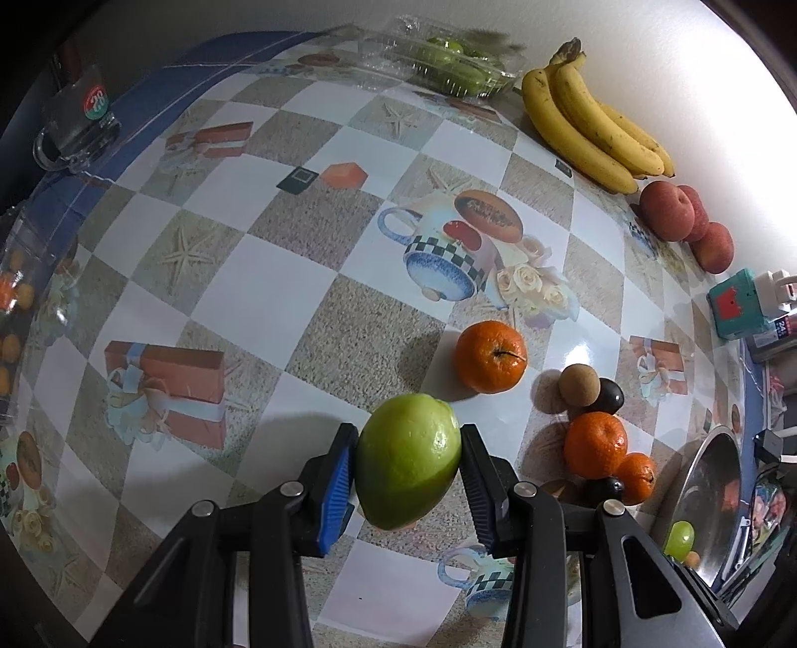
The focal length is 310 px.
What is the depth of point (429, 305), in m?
0.169
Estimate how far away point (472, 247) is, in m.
0.184
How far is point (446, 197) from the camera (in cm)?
19.1
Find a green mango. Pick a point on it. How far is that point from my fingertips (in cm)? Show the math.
Where the fingertips would meet: at (403, 430), depth ~ 13.1 cm
Green mango: at (409, 460), depth ~ 9.6 cm
Ahead = object depth - fingertip depth = 9.6 - 13.1 = -3.5 cm
Right of the fingertips ~ 0.2 cm
Down from the fingertips ~ 0.1 cm
Total distance = sqrt(ahead**2 + right**2 + down**2) = sqrt((-3.5)**2 + 0.2**2 + 0.1**2) = 3.5 cm
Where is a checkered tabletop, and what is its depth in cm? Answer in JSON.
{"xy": [239, 278], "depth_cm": 15.2}
